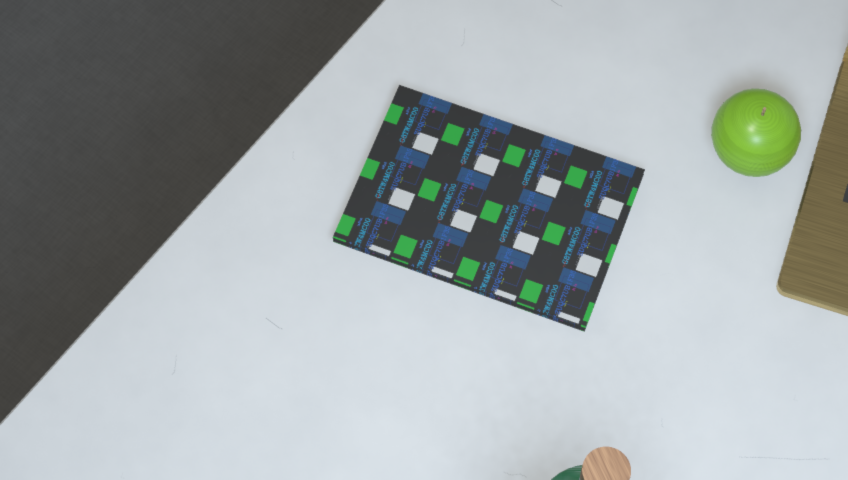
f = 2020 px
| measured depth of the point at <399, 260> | 1.60m |
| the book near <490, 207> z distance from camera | 1.62m |
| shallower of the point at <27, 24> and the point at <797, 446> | The point at <797, 446> |
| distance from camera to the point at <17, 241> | 2.29m |
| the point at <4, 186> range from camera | 2.32m |
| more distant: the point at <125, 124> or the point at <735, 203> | The point at <125, 124> |
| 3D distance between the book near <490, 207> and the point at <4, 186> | 0.89m |
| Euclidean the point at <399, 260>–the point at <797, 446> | 0.34m |
